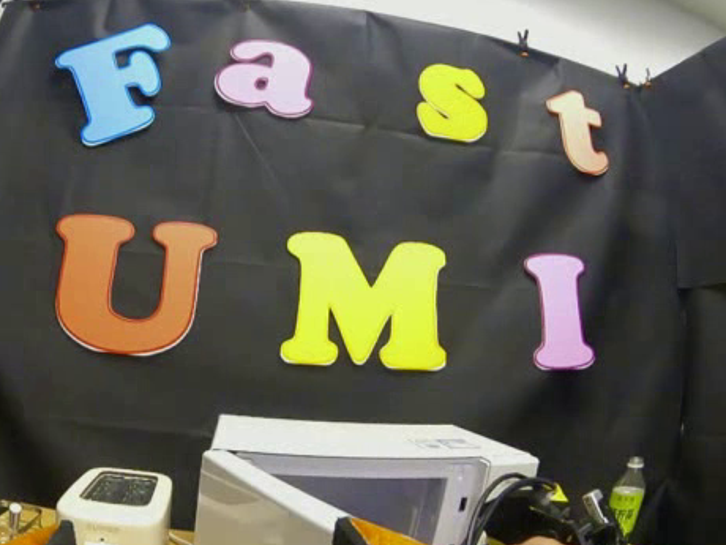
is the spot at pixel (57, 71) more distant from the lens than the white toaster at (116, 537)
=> yes
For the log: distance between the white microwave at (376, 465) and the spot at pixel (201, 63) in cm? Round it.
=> 104 cm
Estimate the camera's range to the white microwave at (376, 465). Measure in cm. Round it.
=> 54 cm
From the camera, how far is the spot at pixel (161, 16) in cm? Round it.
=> 106 cm
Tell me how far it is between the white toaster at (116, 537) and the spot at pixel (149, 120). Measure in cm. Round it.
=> 94 cm
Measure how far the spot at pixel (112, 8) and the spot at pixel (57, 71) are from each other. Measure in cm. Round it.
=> 27 cm
